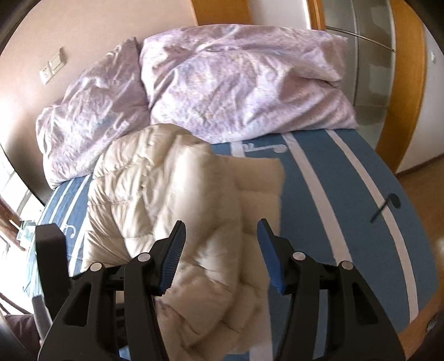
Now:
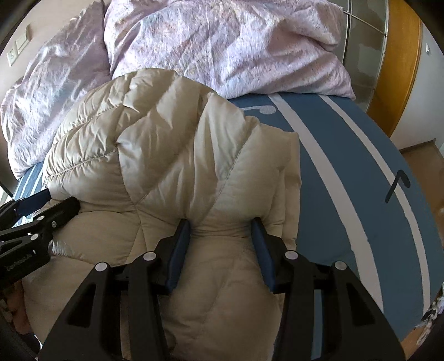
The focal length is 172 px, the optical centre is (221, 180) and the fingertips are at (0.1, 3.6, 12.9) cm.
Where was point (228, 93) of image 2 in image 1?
[249, 134]
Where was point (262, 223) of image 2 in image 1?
[268, 224]
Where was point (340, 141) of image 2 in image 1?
[337, 171]
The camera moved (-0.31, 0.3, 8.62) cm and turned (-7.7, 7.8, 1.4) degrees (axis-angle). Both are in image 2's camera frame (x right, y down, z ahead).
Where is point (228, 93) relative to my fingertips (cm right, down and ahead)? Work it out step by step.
Match in image 1: (249, 134)
Lens distortion: too large to triangulate
Depth ~ 30.0 cm
Right of the camera ~ 1.3 cm
Down from the camera ~ -16.6 cm
Offset = (right, down, depth) - fingertips = (1.3, -16.6, 30.0) - (0.1, 3.6, 12.9) = (1.2, -20.2, 17.1) cm
Between the fingers? no
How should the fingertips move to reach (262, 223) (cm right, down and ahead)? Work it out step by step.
Match in image 1: (268, 224)
Lens distortion: too large to triangulate
Depth ~ 11.0 cm
Right of the camera = (x - centre x) * depth / focal length = (262 - 221) * 11.0 / 172 = 2.6 cm
Down from the camera = (y - centre y) * depth / focal length = (223 - 180) * 11.0 / 172 = 2.8 cm
Offset = (right, down, depth) - fingertips = (2.6, 2.8, 11.0) - (0.1, 3.6, 12.9) = (2.5, -0.8, -1.9) cm
Between the fingers? maybe
